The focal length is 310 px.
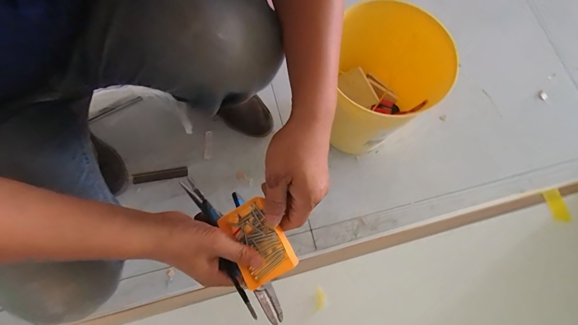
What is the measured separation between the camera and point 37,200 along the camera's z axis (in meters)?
0.316

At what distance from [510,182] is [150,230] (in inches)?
32.94

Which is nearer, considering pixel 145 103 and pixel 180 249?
pixel 180 249

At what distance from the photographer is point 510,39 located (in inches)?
34.25

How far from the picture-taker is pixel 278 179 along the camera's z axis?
0.329 metres

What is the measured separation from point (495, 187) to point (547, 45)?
1.474ft

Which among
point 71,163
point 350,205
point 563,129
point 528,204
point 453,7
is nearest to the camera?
point 71,163

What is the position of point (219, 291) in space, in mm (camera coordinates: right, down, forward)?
(-111, 206, 495)

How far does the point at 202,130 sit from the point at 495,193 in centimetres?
73.1

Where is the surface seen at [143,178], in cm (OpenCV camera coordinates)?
(-33.8, 3.8, 72.4)

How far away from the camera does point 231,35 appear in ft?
1.013

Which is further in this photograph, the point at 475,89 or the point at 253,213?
the point at 475,89

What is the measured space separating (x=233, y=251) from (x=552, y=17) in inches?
49.66

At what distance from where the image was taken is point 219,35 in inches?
12.01

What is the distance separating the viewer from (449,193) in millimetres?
750

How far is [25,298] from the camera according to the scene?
352 millimetres

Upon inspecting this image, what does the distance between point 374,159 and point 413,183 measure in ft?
0.359

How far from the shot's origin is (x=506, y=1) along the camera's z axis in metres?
0.898

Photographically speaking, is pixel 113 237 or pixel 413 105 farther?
pixel 413 105

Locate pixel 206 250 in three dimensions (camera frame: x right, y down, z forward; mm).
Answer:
(-92, 98, 347)

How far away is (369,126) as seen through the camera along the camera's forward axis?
63.7cm

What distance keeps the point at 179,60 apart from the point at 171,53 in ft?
0.033

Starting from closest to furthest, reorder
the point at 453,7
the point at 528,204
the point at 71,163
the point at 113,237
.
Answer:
the point at 113,237, the point at 71,163, the point at 528,204, the point at 453,7
